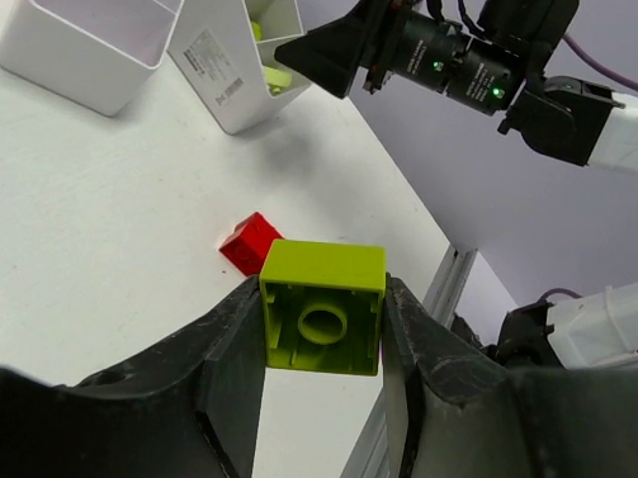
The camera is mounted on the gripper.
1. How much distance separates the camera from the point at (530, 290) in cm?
83.1
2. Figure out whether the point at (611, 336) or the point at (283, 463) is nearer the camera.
point at (283, 463)
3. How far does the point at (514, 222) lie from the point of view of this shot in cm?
78.8
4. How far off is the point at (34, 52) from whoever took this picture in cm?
36.1
